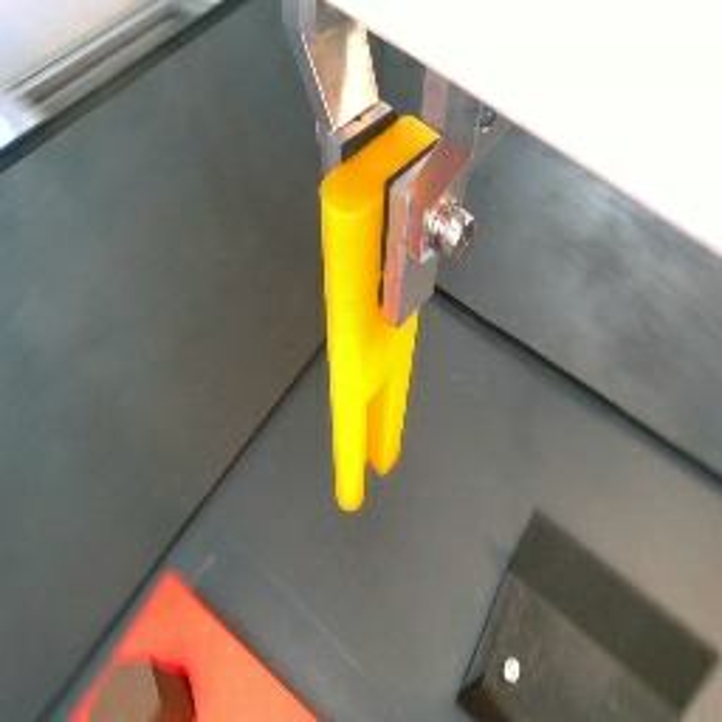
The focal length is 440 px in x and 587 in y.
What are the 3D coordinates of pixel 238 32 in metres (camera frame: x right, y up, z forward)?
(-0.093, 0.201, 0.354)

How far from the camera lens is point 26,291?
27.3 cm

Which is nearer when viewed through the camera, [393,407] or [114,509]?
[393,407]

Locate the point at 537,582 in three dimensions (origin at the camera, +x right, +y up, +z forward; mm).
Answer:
(130, -115, 308)

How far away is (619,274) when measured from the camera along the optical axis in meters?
0.366

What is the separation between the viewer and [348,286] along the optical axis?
0.140 metres

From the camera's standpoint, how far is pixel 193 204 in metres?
0.334

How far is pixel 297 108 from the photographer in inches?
15.25

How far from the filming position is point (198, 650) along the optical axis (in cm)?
25.6

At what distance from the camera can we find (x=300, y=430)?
14.77 inches

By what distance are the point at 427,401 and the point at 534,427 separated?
92 mm

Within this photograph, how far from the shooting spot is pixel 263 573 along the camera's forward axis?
0.323 meters

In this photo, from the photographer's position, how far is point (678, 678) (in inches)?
10.81

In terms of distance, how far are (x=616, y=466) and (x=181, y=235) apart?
37.0cm

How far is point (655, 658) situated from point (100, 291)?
1.332 ft

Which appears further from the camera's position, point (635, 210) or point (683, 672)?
point (635, 210)

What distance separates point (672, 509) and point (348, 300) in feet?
1.105

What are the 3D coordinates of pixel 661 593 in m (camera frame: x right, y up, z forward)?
(0.223, -0.124, 0.315)

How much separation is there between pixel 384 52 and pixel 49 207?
1.059ft

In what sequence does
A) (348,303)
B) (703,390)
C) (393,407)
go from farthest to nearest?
(703,390) → (393,407) → (348,303)

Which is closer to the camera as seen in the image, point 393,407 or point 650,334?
point 393,407

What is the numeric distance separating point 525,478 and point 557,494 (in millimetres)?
25

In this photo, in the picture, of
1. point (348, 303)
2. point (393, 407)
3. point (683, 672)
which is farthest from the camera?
point (683, 672)
